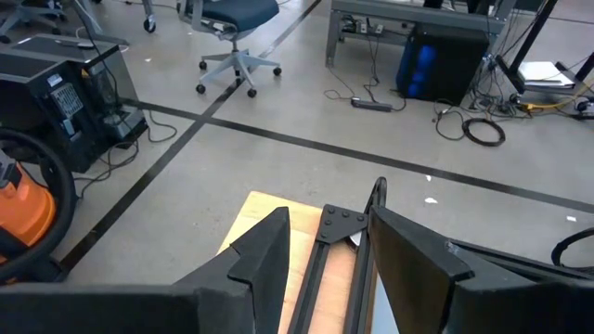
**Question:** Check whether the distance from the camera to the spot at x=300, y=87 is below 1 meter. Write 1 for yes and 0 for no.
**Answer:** 0

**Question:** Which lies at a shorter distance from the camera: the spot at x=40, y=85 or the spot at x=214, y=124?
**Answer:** The spot at x=40, y=85

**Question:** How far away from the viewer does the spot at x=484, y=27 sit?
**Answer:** About 1.96 meters

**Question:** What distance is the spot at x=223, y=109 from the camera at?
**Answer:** About 2.05 meters

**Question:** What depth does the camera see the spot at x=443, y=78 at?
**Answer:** About 2.09 meters

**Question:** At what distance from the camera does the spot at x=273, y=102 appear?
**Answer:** About 2.13 meters

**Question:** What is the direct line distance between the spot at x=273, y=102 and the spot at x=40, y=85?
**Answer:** About 1.27 meters

